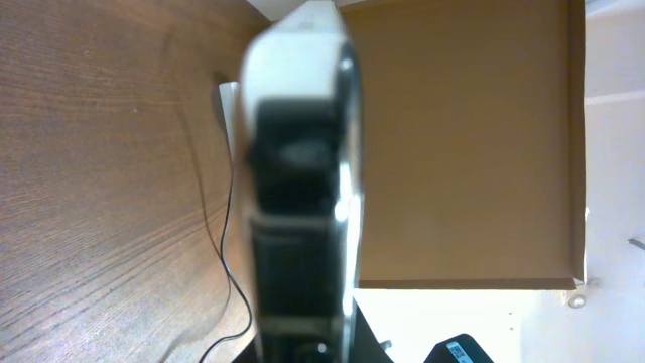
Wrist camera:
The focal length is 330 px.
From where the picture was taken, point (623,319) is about 216 centimeters away.
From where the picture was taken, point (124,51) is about 36 centimeters away.
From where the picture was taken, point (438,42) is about 87 centimeters away.
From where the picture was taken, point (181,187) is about 43 centimeters away.
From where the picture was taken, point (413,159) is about 92 centimeters away.
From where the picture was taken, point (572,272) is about 88 centimeters away.
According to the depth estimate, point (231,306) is 53 centimeters from the camera.
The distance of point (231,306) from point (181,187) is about 22 centimeters.
